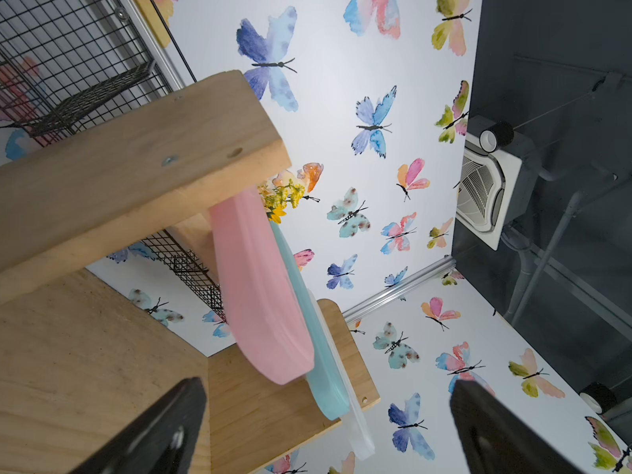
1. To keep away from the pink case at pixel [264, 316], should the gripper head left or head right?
Right
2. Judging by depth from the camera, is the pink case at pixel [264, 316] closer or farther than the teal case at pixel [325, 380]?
Closer
